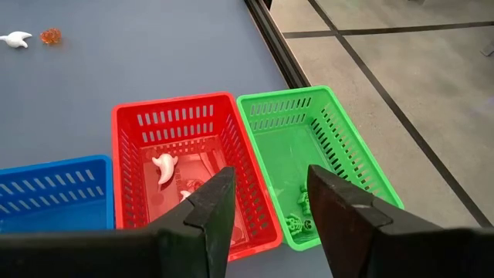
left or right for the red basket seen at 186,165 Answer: It's left for the red basket seen at 186,165.
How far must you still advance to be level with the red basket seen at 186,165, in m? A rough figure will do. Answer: Approx. 0.14 m.
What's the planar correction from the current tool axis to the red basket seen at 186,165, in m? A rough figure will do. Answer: Move 0.07 m left and 0.06 m down.
